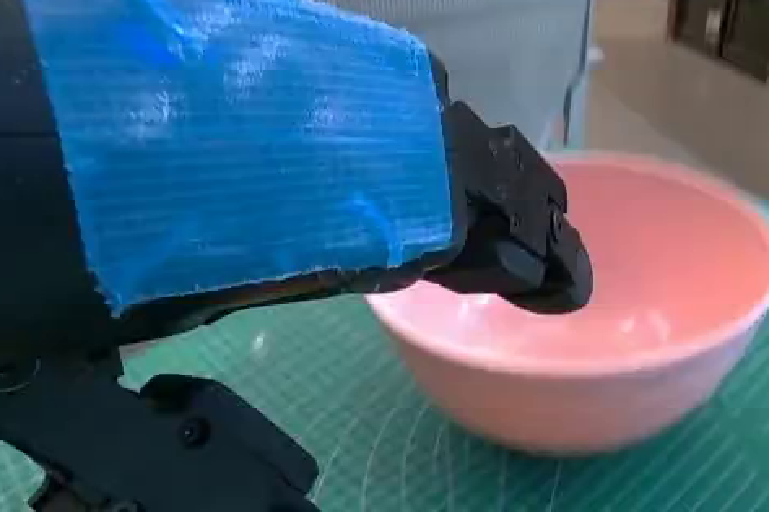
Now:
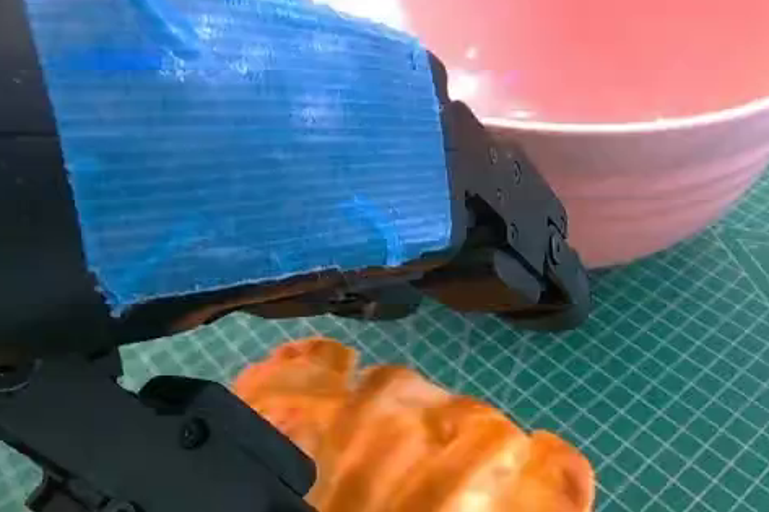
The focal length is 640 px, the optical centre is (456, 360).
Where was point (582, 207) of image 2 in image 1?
[583, 415]
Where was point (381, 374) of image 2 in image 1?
out of view
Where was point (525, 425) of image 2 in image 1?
out of view
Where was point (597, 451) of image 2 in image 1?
out of view
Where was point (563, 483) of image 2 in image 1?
out of view
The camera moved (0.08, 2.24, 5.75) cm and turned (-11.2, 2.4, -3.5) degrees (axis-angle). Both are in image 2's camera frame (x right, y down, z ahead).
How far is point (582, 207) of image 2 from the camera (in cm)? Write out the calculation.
Match in image 1: (583, 415)
Lens distortion: small
With the camera's turn undone = (583, 415) rotated by (11.2, -2.4, 3.5) degrees = (556, 296)
Shift in y = 296 − 207 = 89 px
Pixels from centre = 296 − 360 = -64 px
Depth = (focal length × move down − pixels from centre × move ahead) / shift = (640 × 2.24 − (-64) × 5.75) / 89 = (1433.6 − (-368)) / 89 = 1801.6 / 89 = 20.2 cm
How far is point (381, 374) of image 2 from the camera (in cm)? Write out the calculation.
Match in image 1: out of view, so can't triangulate
Depth ≈ 18.2 cm
